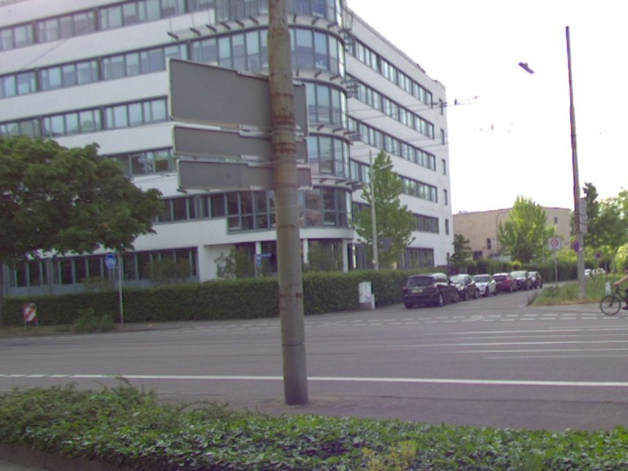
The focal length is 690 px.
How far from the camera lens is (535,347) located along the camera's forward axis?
14.5 metres

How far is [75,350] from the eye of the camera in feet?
76.9

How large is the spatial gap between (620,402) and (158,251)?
39.8 m

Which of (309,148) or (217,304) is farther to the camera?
(217,304)

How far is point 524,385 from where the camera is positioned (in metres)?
10.0

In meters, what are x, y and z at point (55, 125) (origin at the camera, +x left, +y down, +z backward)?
(16.75, -6.96, -50.33)

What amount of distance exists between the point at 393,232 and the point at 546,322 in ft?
63.3

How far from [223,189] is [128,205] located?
2645 cm

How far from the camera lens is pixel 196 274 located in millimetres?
45368

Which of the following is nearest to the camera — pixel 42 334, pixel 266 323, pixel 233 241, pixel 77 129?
pixel 266 323

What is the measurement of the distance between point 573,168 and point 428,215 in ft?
123

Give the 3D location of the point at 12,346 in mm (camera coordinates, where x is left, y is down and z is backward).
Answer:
(11343, 4175, -28785)

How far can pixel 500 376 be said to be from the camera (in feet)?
36.7

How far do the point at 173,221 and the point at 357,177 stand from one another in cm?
1461

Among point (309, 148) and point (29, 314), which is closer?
point (309, 148)

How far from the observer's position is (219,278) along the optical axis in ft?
129

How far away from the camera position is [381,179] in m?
42.0

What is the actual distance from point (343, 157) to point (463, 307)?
564 inches

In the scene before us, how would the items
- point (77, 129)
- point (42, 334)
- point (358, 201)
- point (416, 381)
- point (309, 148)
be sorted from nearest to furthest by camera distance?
1. point (309, 148)
2. point (416, 381)
3. point (42, 334)
4. point (77, 129)
5. point (358, 201)

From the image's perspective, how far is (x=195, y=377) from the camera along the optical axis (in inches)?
560

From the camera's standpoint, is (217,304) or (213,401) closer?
(213,401)

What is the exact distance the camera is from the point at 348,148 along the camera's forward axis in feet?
149

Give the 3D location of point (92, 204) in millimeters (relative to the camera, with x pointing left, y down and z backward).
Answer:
(9800, -1307, -33782)
